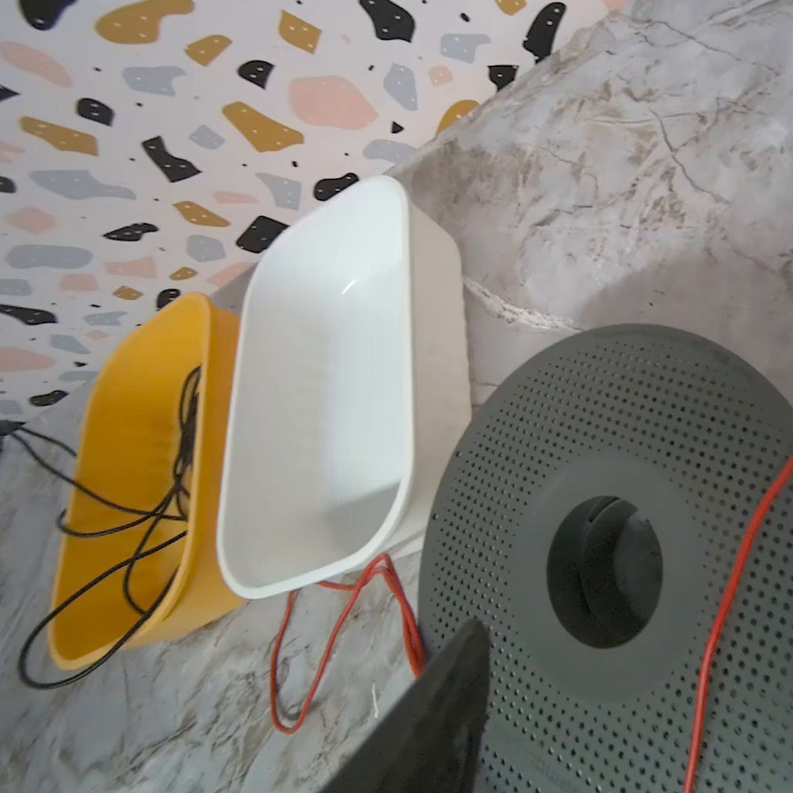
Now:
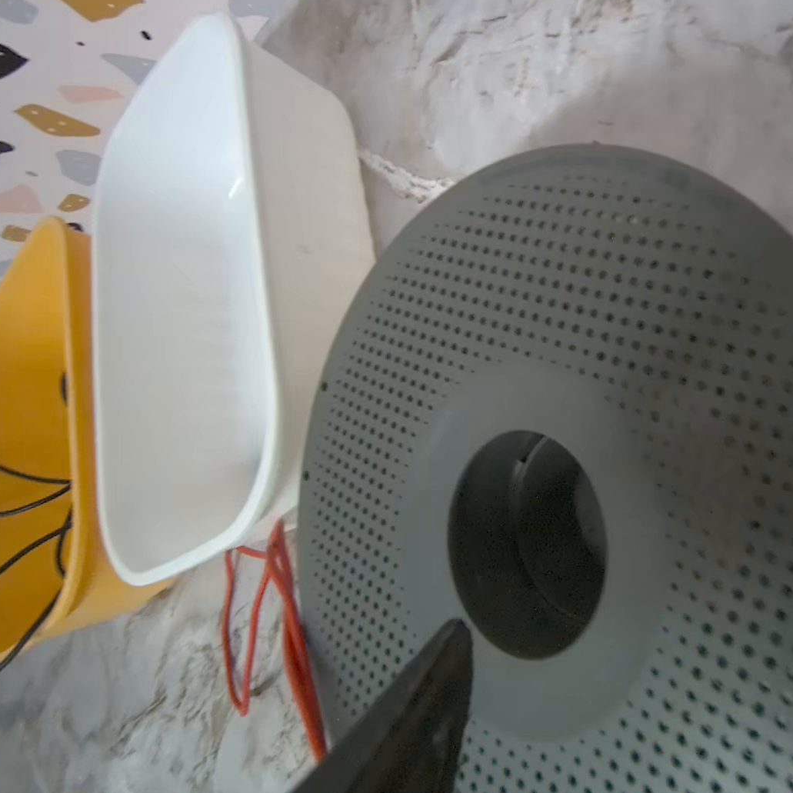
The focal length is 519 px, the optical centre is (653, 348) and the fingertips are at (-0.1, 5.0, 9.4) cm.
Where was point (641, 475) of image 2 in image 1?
[689, 529]
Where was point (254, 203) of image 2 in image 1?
[408, 316]
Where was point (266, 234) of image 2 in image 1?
[414, 339]
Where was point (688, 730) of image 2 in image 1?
[706, 701]
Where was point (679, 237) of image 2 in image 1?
[722, 391]
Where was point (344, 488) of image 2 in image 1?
[467, 527]
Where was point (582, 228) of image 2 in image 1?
[662, 376]
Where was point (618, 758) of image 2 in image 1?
[658, 722]
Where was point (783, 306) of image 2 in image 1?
[779, 438]
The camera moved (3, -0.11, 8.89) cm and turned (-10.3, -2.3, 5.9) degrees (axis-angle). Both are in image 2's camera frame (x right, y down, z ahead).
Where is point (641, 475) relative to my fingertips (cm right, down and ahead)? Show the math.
In image 1: (689, 529)
Lens distortion: small
Without the rotation = (689, 529) rotated by (10.3, 2.3, -5.9) degrees = (721, 425)
Parallax in x = 721 - 641 = 80 px
Pixels from centre = 721 - 653 = 68 px
Depth = (focal length × move right - pixels from centre × move ahead) / parallax = (519 × 3 - 68 × 8.89) / 80 = (1557 - 604.52) / 80 = 952.48 / 80 = 11.9 cm
Right of the camera ≈ -0.3 cm
Down from the camera ≈ 2.7 cm
Offset = (right, down, depth) - fingertips = (-0.3, 2.7, 11.9) - (-0.1, 5.0, 9.4) = (-0.2, -2.3, 2.5) cm
Would the fingertips close on that exact spot? no
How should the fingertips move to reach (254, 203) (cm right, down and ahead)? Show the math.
In image 1: (408, 316)
Lens distortion: small
Without the rotation = (408, 316) rotated by (10.3, 2.3, -5.9) degrees = (421, 247)
Parallax in x = 421 - 254 = 167 px
Pixels from centre = 421 - 653 = -232 px
Depth = (focal length × move right - pixels from centre × move ahead) / parallax = (519 × 3 - (-232) × 8.89) / 167 = (1557 - (-2062.48)) / 167 = 3619.48 / 167 = 21.7 cm
Right of the camera ≈ -16.7 cm
Down from the camera ≈ -5.7 cm
Offset = (right, down, depth) - fingertips = (-16.7, -5.7, 21.7) - (-0.1, 5.0, 9.4) = (-16.6, -10.7, 12.3) cm
Would the fingertips close on that exact spot? no
